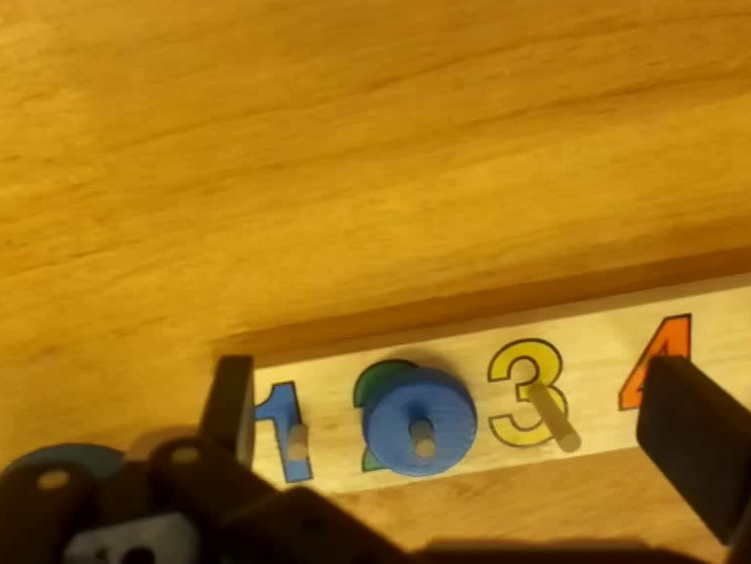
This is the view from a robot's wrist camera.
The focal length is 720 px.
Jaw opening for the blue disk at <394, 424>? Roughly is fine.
The true width of the blue disk at <394, 424> is 0.04 m.
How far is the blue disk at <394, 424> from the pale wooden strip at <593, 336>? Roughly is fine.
A string stretched from the blue disk at <394, 424> to the pale wooden strip at <593, 336> would measure 0.07 m.
